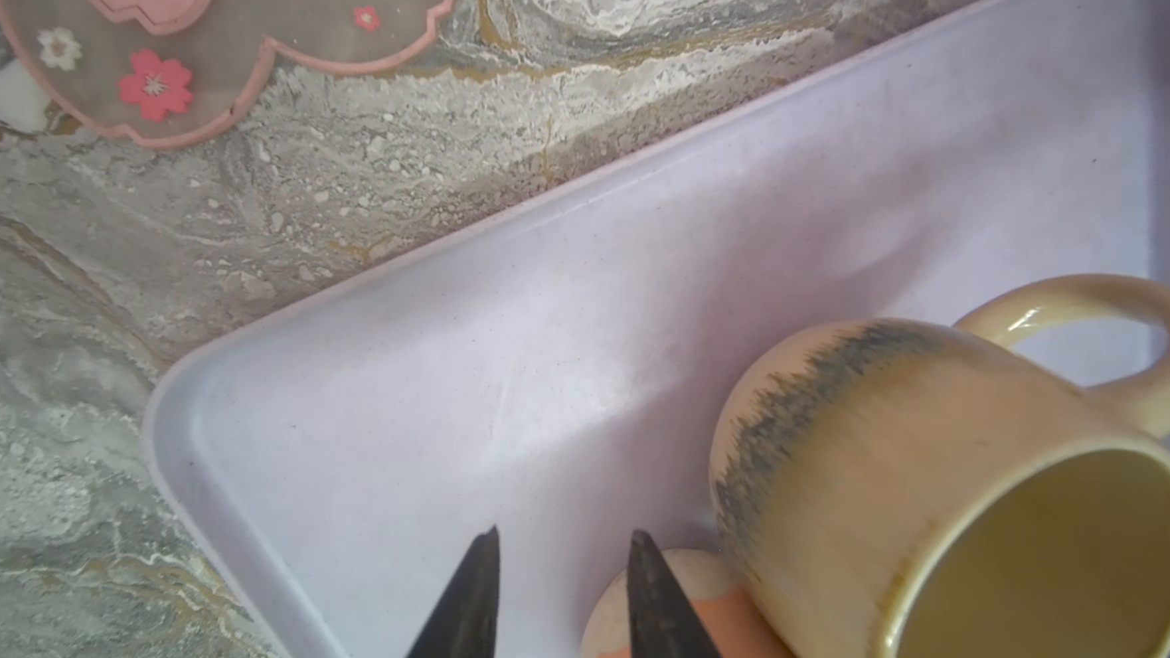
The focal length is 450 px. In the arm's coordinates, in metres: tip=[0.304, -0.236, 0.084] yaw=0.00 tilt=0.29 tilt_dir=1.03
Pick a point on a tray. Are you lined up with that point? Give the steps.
Tray: at (504, 383)
Where the gripper would land: (529, 402)
Offset right in the picture ≈ -0.009 m
Offset up in the picture ≈ 0.008 m
Picture right, in the arm's axes = (cos(yaw), sin(yaw)) = (cos(0.00), sin(0.00)) = (1.000, 0.000)
Picture up, in the arm's axes = (-sin(yaw), cos(yaw)) = (0.000, 1.000)
Move = offset right × picture right + offset up × picture up = -0.009 × (1.000, 0.000) + 0.008 × (0.000, 1.000) = (-0.009, 0.008) m
Goal = tip + move = (0.304, -0.236) + (-0.009, 0.008) = (0.295, -0.228) m
Length of the move = √((-0.009)² + 0.008²) = 0.012 m
Lined up (within 0.02 m)? 0.012 < 0.02, so yes
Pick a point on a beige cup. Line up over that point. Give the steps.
Beige cup: at (961, 510)
Where the gripper would land: (529, 402)
Offset right in the picture ≈ 0.076 m
Offset up in the picture ≈ 0.014 m, after correcting for the viewing angle (in raw pixels, the point is below the landing spot)
Picture right, in the arm's axes = (cos(yaw), sin(yaw)) = (cos(0.00), sin(0.00)) = (1.000, 0.000)
Picture up, in the arm's axes = (-sin(yaw), cos(yaw)) = (0.000, 1.000)
Move = offset right × picture right + offset up × picture up = 0.076 × (1.000, 0.000) + 0.014 × (0.000, 1.000) = (0.076, 0.014) m
Goal = tip + move = (0.304, -0.236) + (0.076, 0.014) = (0.380, -0.222) m
Length of the move = √(0.076² + 0.014²) = 0.077 m
Lined up before the move (within 0.02 m)? 0.077 ≥ 0.02, so no
